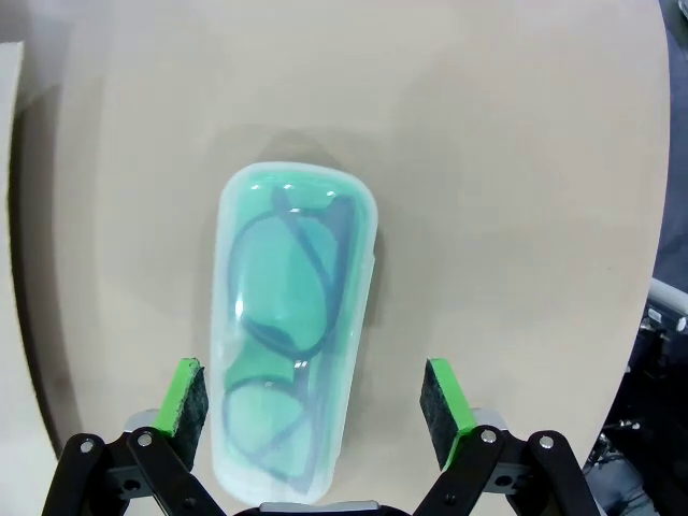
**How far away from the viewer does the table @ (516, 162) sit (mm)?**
~161 millimetres

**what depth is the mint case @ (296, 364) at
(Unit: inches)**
~5.9 inches

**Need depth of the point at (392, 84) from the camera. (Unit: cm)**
~15.1 centimetres

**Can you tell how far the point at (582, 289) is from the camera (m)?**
~0.179 metres

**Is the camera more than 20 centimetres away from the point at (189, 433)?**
No

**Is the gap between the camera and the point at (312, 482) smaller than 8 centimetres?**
No

